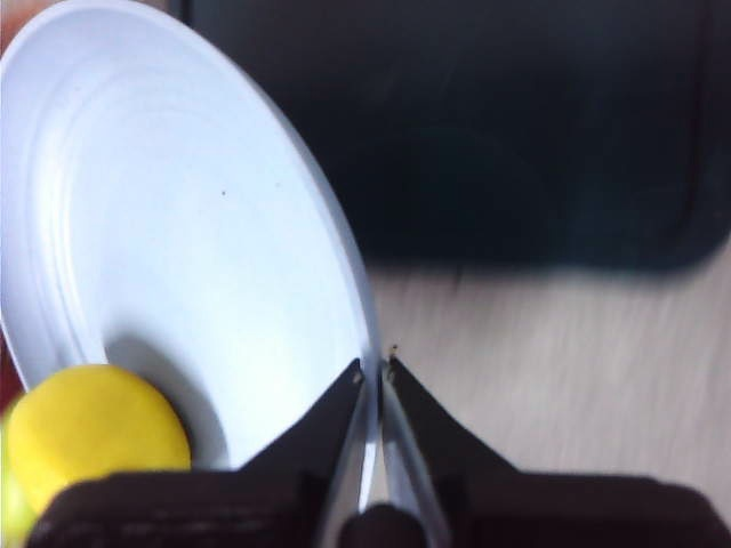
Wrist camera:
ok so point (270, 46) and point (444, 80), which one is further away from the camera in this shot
Point (270, 46).
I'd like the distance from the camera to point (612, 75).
Approximately 18.5 centimeters.
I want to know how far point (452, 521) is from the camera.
Approximately 6.5 centimeters.
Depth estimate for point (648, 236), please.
Approximately 18.4 centimeters.
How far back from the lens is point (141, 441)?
Approximately 19.7 centimeters.
